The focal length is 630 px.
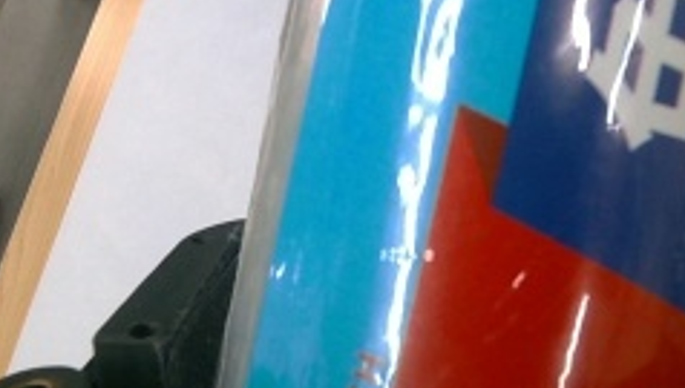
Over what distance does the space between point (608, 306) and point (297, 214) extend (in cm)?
3.2

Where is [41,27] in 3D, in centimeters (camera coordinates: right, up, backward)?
(-81.4, 45.2, -178.8)

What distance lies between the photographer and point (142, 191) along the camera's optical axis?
1.204 ft

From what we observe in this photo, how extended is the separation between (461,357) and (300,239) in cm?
2.1

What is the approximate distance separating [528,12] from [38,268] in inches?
16.93

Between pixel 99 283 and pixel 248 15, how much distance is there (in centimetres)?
17.3

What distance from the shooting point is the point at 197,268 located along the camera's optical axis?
8.6 centimetres

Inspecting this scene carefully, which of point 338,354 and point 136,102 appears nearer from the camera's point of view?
point 338,354

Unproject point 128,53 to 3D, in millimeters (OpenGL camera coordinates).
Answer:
(-139, 92, -426)

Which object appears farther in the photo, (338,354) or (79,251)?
(79,251)

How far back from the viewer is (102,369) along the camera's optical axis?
7.3 centimetres

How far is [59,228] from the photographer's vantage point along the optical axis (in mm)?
406

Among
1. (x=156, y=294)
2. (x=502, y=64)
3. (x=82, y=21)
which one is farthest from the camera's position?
(x=82, y=21)

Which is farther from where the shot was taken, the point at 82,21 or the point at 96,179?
the point at 82,21

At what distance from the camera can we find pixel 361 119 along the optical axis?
2.51 inches

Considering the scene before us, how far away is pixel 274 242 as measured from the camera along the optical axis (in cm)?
6.9

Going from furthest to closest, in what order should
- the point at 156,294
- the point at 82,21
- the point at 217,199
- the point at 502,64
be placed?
1. the point at 82,21
2. the point at 217,199
3. the point at 156,294
4. the point at 502,64

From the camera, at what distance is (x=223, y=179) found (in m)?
0.330

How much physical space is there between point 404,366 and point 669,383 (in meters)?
0.026

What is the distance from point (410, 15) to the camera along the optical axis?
6.2 centimetres

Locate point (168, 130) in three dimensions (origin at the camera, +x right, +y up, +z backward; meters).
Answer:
(-0.099, 0.036, -0.371)

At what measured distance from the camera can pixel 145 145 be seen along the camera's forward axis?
14.92 inches

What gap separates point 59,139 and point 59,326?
0.162 metres
